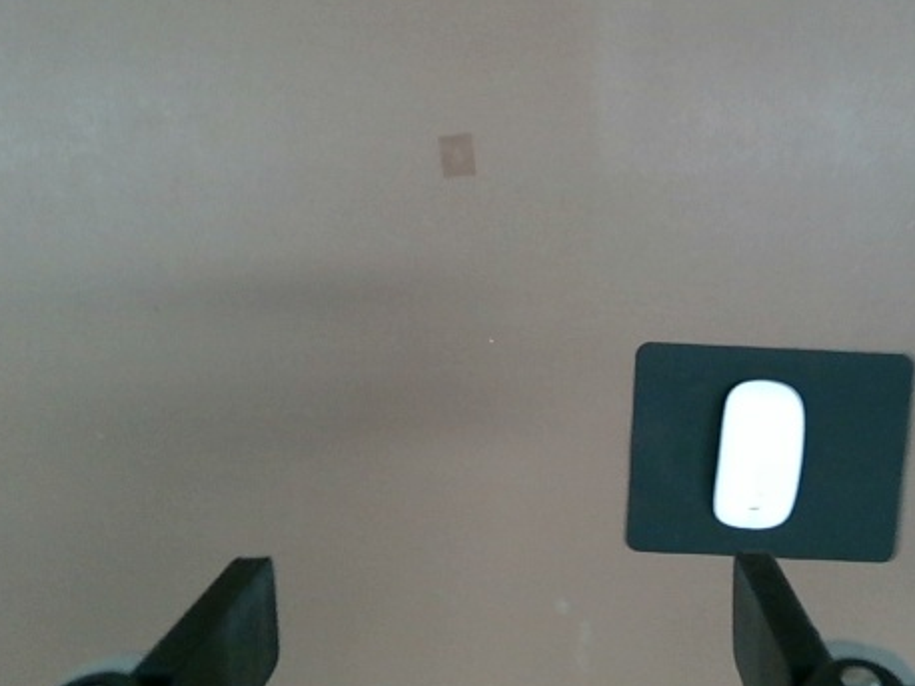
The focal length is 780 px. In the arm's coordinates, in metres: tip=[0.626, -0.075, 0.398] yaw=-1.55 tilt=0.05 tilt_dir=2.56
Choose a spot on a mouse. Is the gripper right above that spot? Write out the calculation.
Mouse: at (762, 427)
Where the gripper would land: (559, 288)
Error right in the image ≈ 0.146 m
Error up in the image ≈ -0.103 m
Image right, in the arm's axes = (cos(yaw), sin(yaw)) = (cos(-1.55), sin(-1.55)) = (0.021, -1.000)
Image up, in the arm's axes = (-sin(yaw), cos(yaw)) = (1.000, 0.021)
Move = error right × image right + error up × image up = 0.146 × (0.021, -1.000) + (-0.103) × (1.000, 0.021) = (-0.100, -0.148) m
New position = tip + move = (0.626, -0.075) + (-0.100, -0.148) = (0.526, -0.223) m
Length of the move = √((-0.100)² + (-0.148)²) = 0.179 m
Lined up (within 0.02 m)? 0.179 ≥ 0.02, so no
